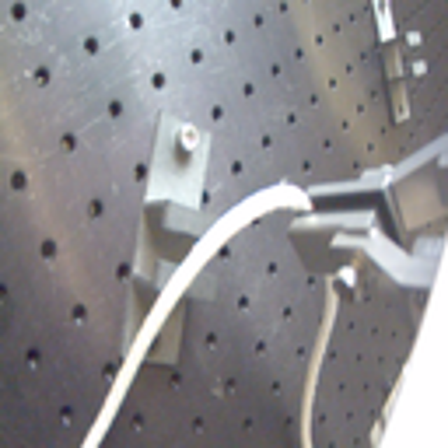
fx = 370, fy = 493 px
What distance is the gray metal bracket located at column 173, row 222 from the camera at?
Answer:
5.7in.
